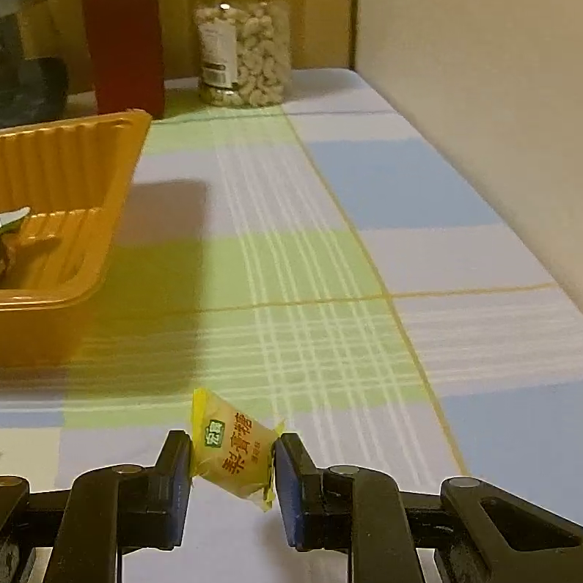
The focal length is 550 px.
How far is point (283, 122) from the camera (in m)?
0.506
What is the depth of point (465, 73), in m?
0.382
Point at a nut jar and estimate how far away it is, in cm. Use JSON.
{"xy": [240, 14], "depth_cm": 47.2}
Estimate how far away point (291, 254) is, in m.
0.338
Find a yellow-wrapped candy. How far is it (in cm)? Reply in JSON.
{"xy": [232, 447], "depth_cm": 14.1}
